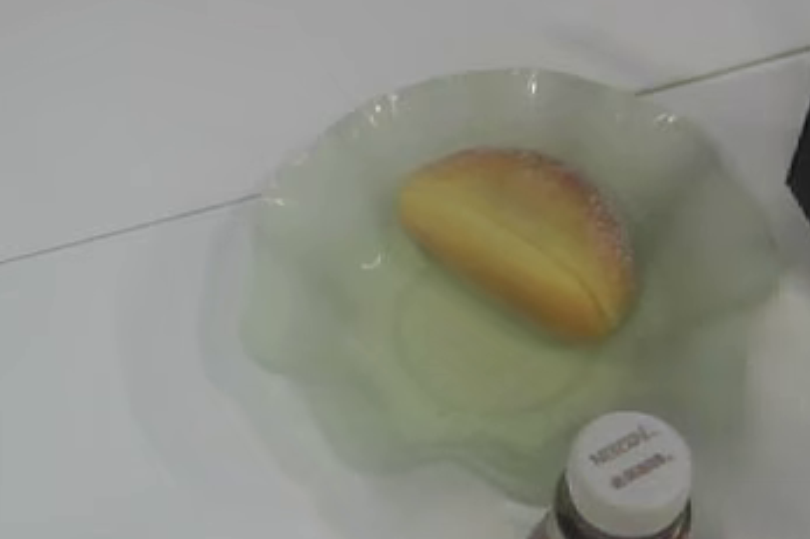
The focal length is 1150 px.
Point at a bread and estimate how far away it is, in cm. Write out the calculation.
Location: (517, 222)
Opposite edges: (426, 167), (634, 296)
Apparent span = √((634 - 426)² + (296 - 167)²) = 245 px
Physical span ≈ 10.9 cm
Depth = focal length × physical span / apparent span = 1150 × 10.9 / 245 = 51.2 cm
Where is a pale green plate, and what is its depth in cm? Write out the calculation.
Location: (412, 367)
Opposite edges: (255, 232), (746, 324)
Apparent span = √((746 - 255)² + (324 - 232)²) = 500 px
Physical span ≈ 21.0 cm
Depth = focal length × physical span / apparent span = 1150 × 21.0 / 500 = 48.3 cm
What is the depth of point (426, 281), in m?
0.543
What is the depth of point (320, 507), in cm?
49.3
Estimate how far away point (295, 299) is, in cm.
51.0
